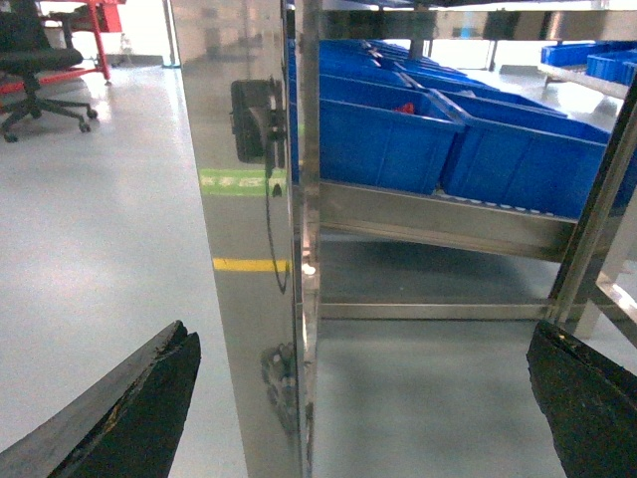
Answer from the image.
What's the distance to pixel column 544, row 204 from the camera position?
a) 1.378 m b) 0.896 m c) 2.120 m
b
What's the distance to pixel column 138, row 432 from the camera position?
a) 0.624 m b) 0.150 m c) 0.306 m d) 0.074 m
d
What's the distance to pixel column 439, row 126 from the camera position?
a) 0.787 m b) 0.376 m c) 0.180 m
a
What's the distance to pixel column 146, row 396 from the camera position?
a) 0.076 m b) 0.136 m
a
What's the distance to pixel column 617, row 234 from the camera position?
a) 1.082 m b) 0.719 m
b
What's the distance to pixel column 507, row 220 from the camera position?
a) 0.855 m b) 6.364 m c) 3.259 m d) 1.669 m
a
